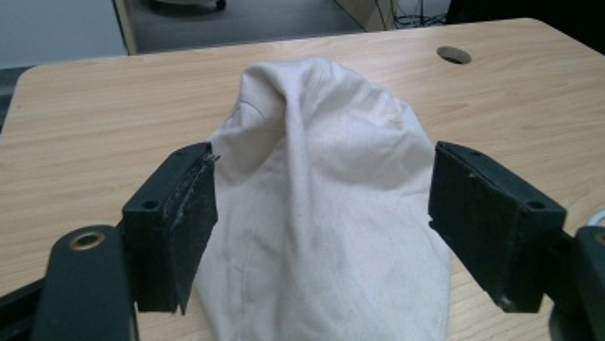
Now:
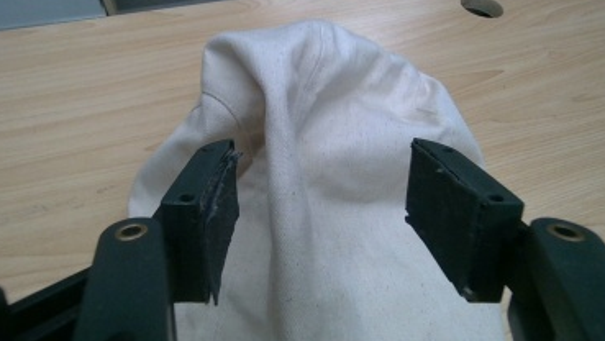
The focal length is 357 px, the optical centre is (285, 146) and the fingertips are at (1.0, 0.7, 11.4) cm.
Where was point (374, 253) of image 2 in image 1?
[356, 216]
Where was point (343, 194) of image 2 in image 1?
[335, 174]
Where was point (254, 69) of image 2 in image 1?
[278, 84]
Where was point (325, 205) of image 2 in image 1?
[322, 181]
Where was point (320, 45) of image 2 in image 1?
[321, 72]
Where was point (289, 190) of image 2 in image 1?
[300, 169]
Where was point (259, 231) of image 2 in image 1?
[276, 199]
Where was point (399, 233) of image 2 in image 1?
[376, 207]
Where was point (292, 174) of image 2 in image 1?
[302, 157]
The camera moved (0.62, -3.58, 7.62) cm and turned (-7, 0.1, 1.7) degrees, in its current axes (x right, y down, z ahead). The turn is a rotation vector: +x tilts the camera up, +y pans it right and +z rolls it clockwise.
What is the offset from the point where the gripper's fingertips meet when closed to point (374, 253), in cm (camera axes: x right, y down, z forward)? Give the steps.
Same point in image 1: (356, 216)
Lens distortion: small
Corrected for the turn = (356, 216) rotated by (7, -0.1, -1.7) degrees = (356, 169)
Disparity in y = 169 - 253 = -84 px
Pixels from centre = 169 - 146 = 23 px
Depth = (focal length × move down - pixels from centre × move ahead) / disparity = (357 × (-3.58) - 23 × 7.62) / (-84) = (-1278.06 - 175.26) / (-84) = -1453.32 / (-84) = 17.3 cm
Right of the camera = (x - centre x) × depth / focal length = (374 - 285) × 17.3 / 357 = 4.3 cm
Down from the camera = (y - centre y) × depth / focal length = (253 - 146) × 17.3 / 357 = 5.2 cm
Offset = (right, down, depth) - fingertips = (4.3, 5.2, 17.3) - (1.0, 0.7, 11.4) = (3.3, 4.5, 5.9) cm
Between the fingers? no
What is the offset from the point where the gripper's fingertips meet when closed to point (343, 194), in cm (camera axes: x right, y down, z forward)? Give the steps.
Same point in image 1: (335, 174)
Lens distortion: small
Corrected for the turn = (335, 174) rotated by (7, -0.1, -1.7) degrees = (334, 129)
Disparity in y = 129 - 194 = -65 px
Pixels from centre = 129 - 146 = -17 px
Depth = (focal length × move down - pixels from centre × move ahead) / disparity = (357 × (-3.58) - (-17) × 7.62) / (-65) = (-1278.06 - (-129.54)) / (-65) = -1148.52 / (-65) = 17.7 cm
Right of the camera = (x - centre x) × depth / focal length = (343 - 285) × 17.7 / 357 = 2.9 cm
Down from the camera = (y - centre y) × depth / focal length = (194 - 146) × 17.7 / 357 = 2.4 cm
Offset = (right, down, depth) - fingertips = (2.9, 2.4, 17.7) - (1.0, 0.7, 11.4) = (1.9, 1.7, 6.3) cm
Between the fingers? no
